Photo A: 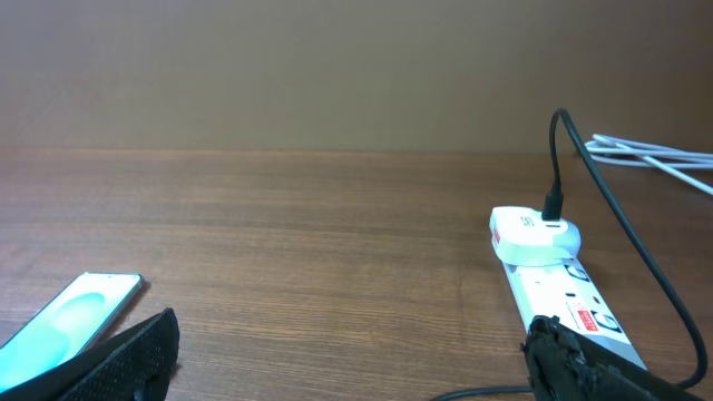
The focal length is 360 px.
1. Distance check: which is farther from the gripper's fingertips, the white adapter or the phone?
the phone
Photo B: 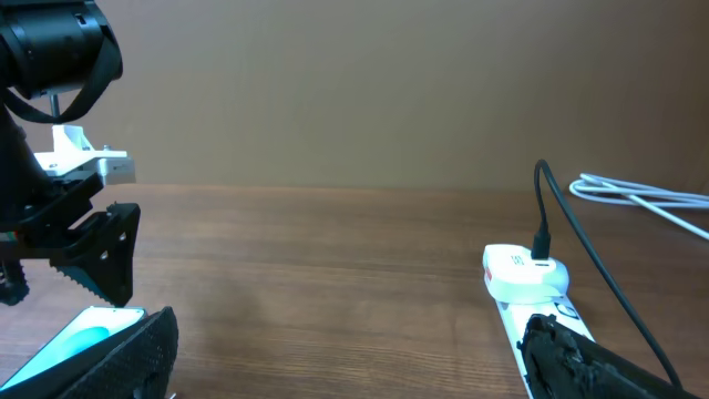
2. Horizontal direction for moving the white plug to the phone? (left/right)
left
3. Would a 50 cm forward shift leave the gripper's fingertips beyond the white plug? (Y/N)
Y
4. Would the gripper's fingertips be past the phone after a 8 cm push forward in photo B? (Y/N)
N
